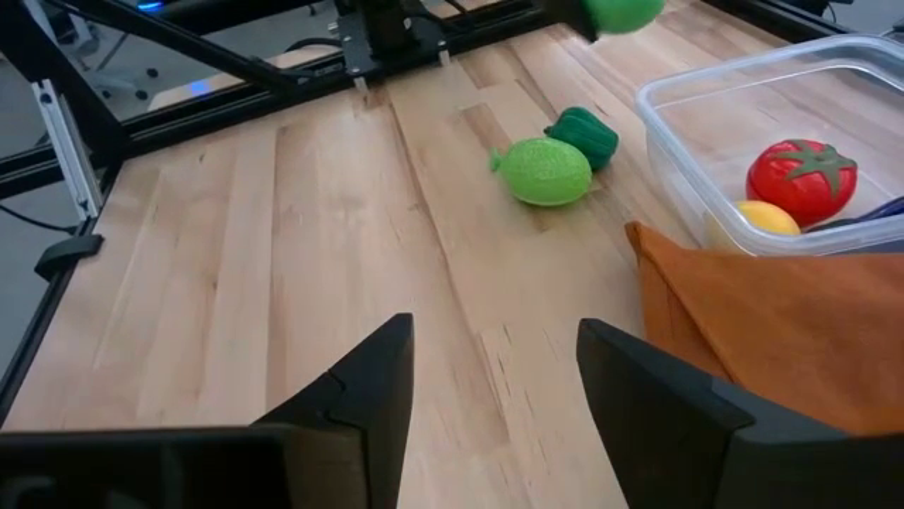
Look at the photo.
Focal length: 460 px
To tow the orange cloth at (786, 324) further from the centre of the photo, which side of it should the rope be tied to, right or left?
Right.
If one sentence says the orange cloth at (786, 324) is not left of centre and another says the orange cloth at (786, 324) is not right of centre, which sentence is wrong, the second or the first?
The second.
